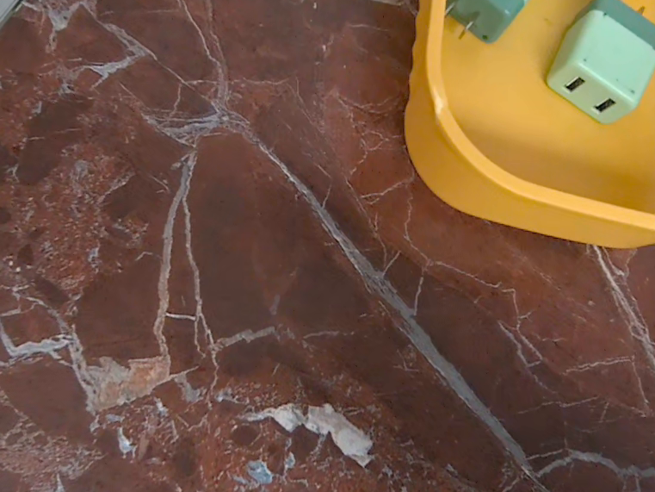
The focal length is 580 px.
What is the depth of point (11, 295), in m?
0.242
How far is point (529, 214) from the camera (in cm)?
24.4
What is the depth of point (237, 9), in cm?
29.2
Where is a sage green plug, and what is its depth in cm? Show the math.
Position in the image: (606, 58)
Edges: (567, 32), (646, 87)
Size in pixels = √((646 - 567)² + (87 - 32)²) = 96 px
Actual size ≈ 4.5 cm
Distance from the camera = focal length × actual size / size in pixels = 580 × 4.5 / 96 = 27.2 cm
